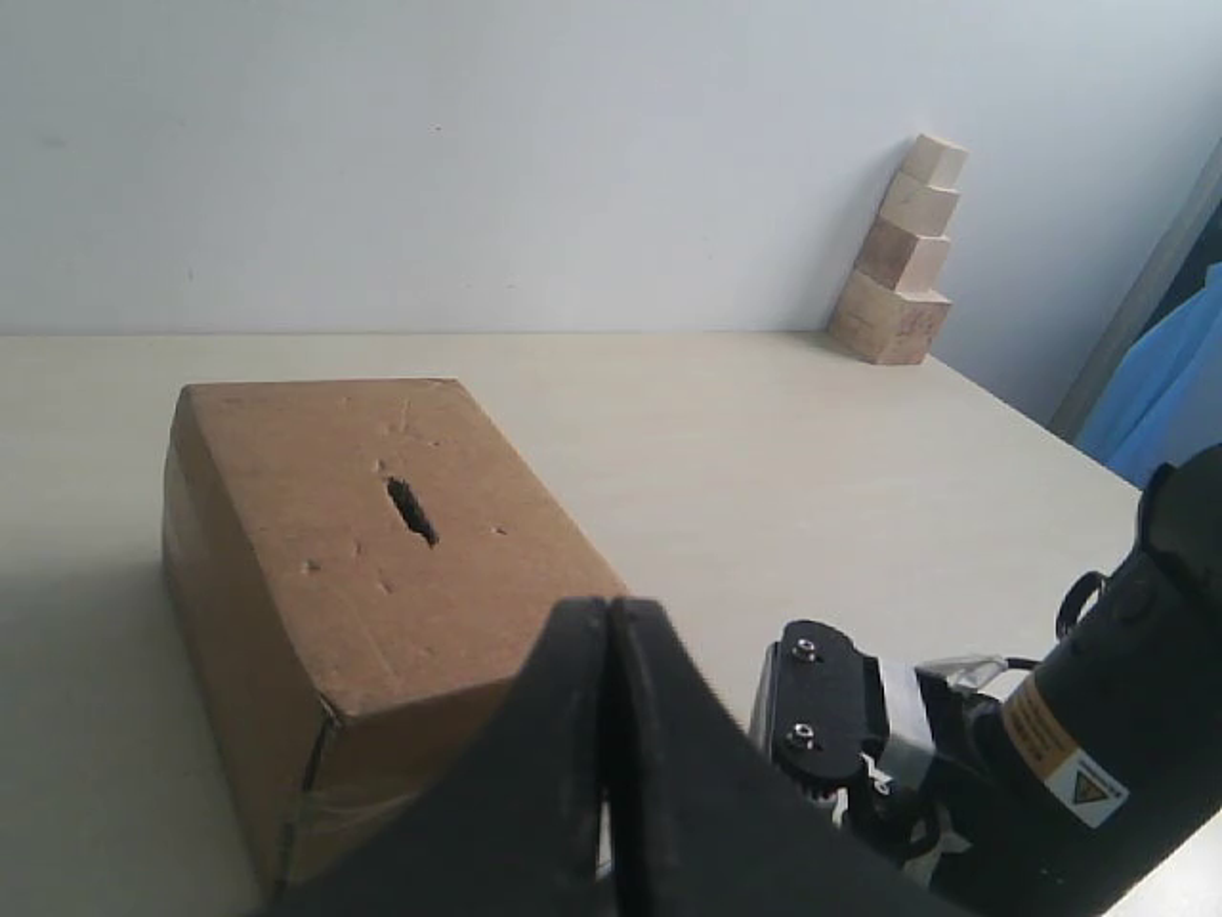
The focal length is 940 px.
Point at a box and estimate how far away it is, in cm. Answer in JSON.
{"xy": [371, 558], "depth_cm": 34.6}
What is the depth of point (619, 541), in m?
0.59
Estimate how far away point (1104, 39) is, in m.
1.04
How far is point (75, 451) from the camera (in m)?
0.51
